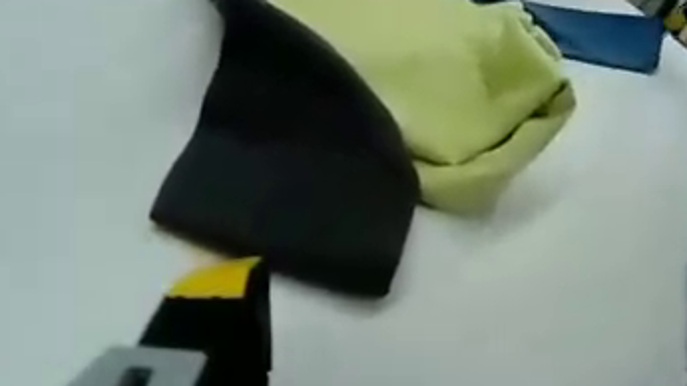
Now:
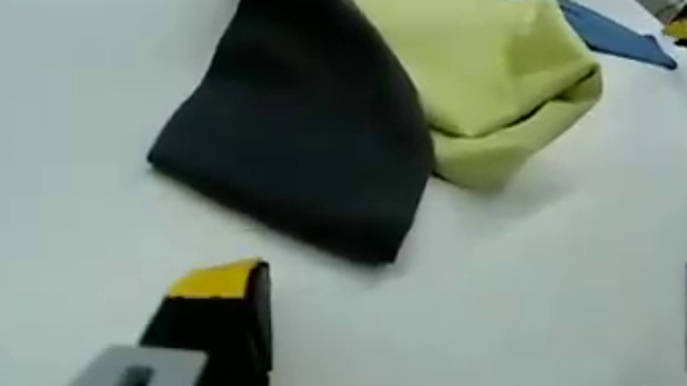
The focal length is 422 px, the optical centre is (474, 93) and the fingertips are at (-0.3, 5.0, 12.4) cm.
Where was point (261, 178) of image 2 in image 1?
[256, 226]
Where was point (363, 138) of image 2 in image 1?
[348, 175]
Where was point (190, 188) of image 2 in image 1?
[191, 242]
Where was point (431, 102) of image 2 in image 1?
[411, 132]
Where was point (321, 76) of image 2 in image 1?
[302, 118]
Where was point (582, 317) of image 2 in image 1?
[577, 329]
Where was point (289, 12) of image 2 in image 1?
[264, 59]
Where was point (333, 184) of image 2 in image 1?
[324, 223]
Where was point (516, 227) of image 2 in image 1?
[507, 248]
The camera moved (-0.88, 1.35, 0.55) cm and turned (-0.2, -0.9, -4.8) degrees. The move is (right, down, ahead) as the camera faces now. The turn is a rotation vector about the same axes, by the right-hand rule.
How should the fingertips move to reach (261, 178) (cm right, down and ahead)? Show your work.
Match in image 1: (256, 226)
Lens distortion: too large to triangulate
Depth ≈ 14.4 cm
Right of the camera ≈ -8.1 cm
Down from the camera ≈ 3.3 cm
Offset = (right, down, depth) − fingertips = (-8.1, 3.3, 14.4) − (-0.3, 5.0, 12.4) = (-7.8, -1.7, 2.0) cm
Between the fingers? no
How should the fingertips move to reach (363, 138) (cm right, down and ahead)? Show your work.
Match in image 1: (348, 175)
Lens distortion: too large to triangulate
Depth ≈ 18.7 cm
Right of the camera = (x − centre x) × depth ÷ focal length = (363 − 474) × 18.7 ÷ 422 = -4.9 cm
Down from the camera = (y − centre y) × depth ÷ focal length = (138 − 93) × 18.7 ÷ 422 = 2.0 cm
Offset = (right, down, depth) − fingertips = (-4.9, 2.0, 18.7) − (-0.3, 5.0, 12.4) = (-4.6, -3.0, 6.3) cm
Between the fingers? no
